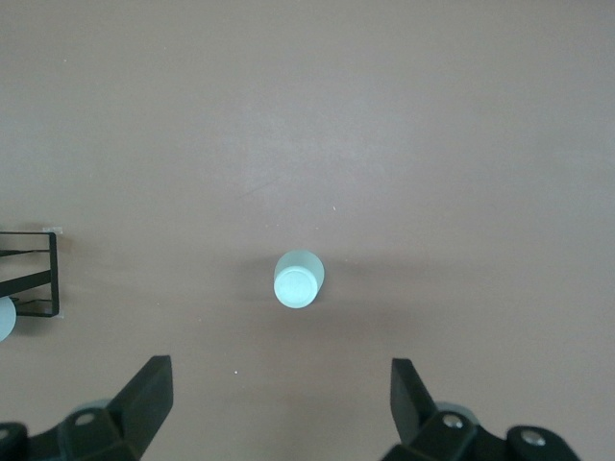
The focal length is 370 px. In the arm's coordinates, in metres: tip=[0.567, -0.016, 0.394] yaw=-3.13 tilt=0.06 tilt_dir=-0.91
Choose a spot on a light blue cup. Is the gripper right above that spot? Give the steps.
Light blue cup: at (300, 269)
Going straight down, the gripper lands at: (309, 255)
Gap right in the picture: about -0.010 m
Gap up in the picture: about -0.010 m
Picture right, in the arm's axes = (cos(yaw), sin(yaw)) = (cos(-3.13), sin(-3.13)) = (-1.000, -0.012)
Picture up, in the arm's axes = (-sin(yaw), cos(yaw)) = (0.012, -1.000)
Move = gap right * picture right + gap up * picture up = -0.010 * (-1.000, -0.012) + (-0.010) * (0.012, -1.000) = (0.010, 0.010) m
New position = tip + move = (0.567, -0.016) + (0.010, 0.010) = (0.577, -0.006) m
Distance to move = sqrt(0.010^2 + 0.010^2) = 0.014 m
Lined up (within 0.02 m)? 0.014 < 0.02, so yes
